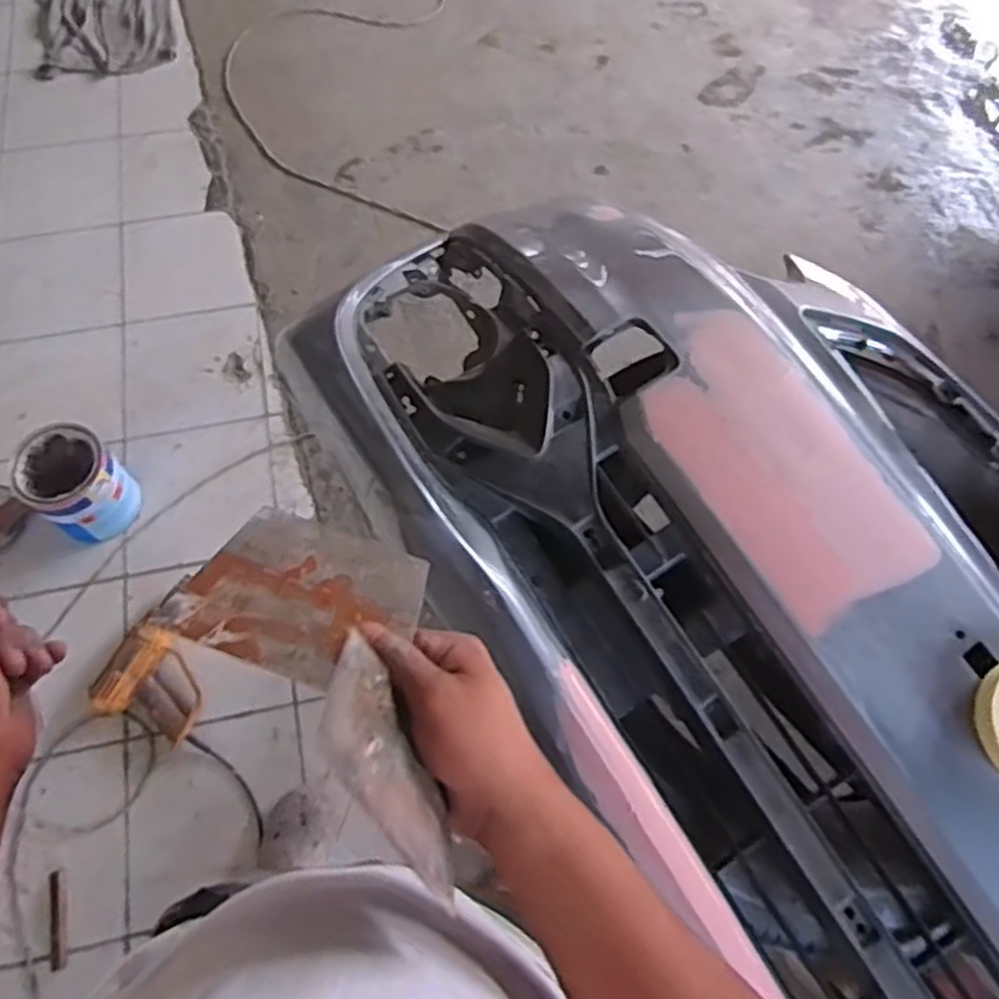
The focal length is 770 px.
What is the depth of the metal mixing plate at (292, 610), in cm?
45.6
